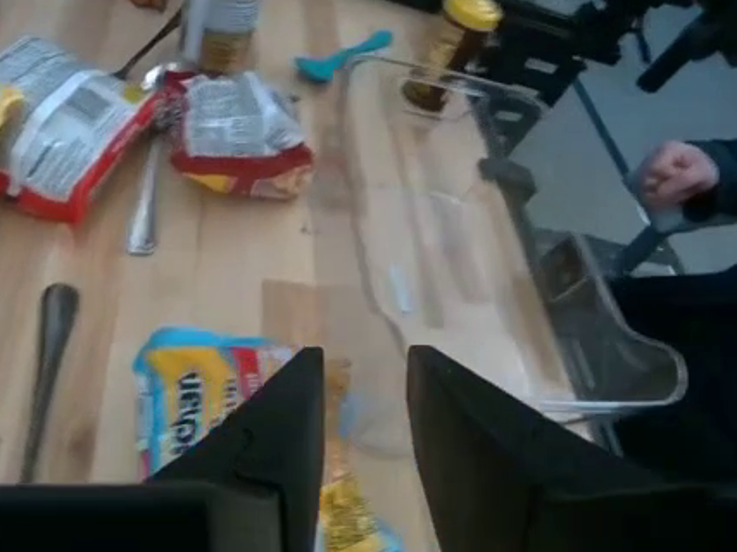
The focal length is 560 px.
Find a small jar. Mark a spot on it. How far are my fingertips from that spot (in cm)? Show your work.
Where the fingertips would meet: pixel (374, 372), depth ≈ 11.0 cm
Small jar: pixel (466, 21), depth ≈ 49.0 cm
Ahead = object depth - fingertip depth = 49.0 - 11.0 = 38.0 cm
Right of the fingertips ≈ 11.7 cm
Down from the fingertips ≈ -24.3 cm
Total distance = sqrt(ahead^2 + right^2 + down^2) = sqrt(38.0^2 + 11.7^2 + (-24.3)^2) = 46.6 cm
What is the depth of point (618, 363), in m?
0.404
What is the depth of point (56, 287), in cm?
32.7
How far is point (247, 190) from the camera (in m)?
0.389
